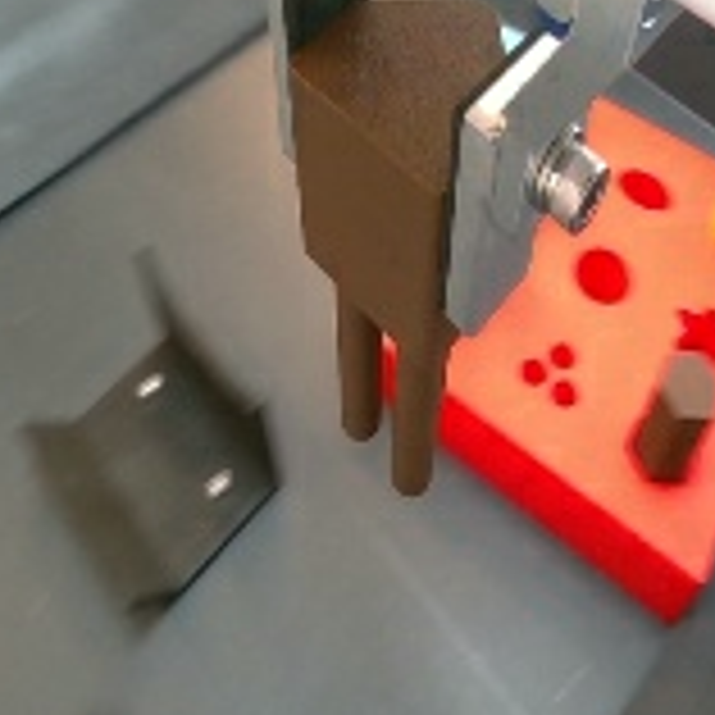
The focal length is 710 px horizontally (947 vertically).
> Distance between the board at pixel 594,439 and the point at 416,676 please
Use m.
0.14 m
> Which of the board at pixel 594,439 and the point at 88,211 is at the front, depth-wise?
the board at pixel 594,439
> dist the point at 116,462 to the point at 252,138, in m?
0.24 m
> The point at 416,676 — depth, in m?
0.40 m
